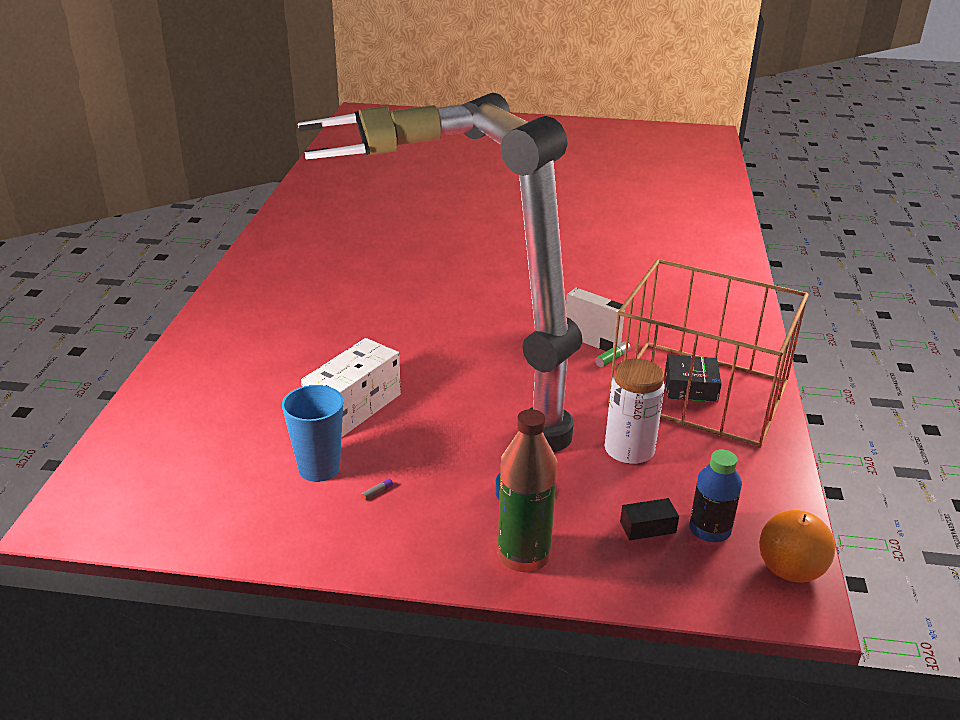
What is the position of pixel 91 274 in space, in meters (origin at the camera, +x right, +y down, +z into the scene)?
(-1.242, -0.273, 3.070)

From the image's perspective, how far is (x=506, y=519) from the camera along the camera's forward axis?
1.095 meters

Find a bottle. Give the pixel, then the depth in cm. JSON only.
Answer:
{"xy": [716, 498], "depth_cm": 113.5}

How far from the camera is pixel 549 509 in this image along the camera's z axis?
108.8 cm

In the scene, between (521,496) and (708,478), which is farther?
(708,478)

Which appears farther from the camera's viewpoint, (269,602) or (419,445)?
(419,445)

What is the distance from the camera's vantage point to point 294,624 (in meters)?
0.714

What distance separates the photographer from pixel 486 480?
1.263 metres

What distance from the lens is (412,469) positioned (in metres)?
1.279

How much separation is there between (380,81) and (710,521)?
167.1 centimetres

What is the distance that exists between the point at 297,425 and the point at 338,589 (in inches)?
8.44

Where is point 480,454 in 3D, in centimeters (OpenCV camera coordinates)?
(0.1, 12.9, 130.7)

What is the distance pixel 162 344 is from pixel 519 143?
727 mm

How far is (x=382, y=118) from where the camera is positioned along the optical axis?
4.550 ft

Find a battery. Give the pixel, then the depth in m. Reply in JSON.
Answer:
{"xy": [377, 489], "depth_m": 1.232}

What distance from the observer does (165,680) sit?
0.774 m

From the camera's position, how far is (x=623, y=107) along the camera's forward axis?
240.6 centimetres

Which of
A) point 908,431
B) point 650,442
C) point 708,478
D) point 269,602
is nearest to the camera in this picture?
point 269,602

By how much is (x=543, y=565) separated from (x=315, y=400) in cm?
36.8
